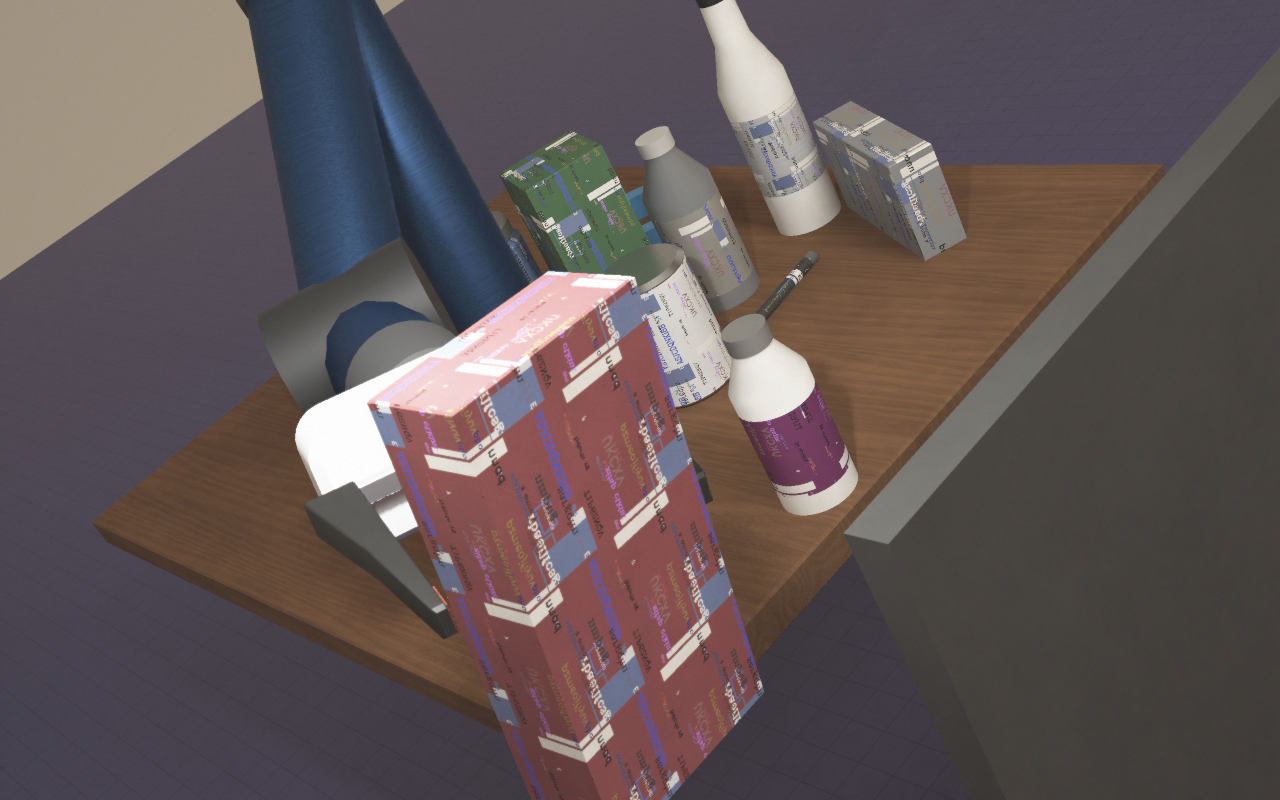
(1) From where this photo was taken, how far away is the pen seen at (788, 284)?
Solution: 49.5 in
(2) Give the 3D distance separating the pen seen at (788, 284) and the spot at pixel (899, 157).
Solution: 5.7 in
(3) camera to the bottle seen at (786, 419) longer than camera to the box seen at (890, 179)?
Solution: Nope
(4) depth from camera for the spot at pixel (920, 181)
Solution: 46.4 in
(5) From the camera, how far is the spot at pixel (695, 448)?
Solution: 44.5 in
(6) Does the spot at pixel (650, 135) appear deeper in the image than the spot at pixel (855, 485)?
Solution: Yep
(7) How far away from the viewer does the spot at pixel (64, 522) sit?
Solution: 126.4 in
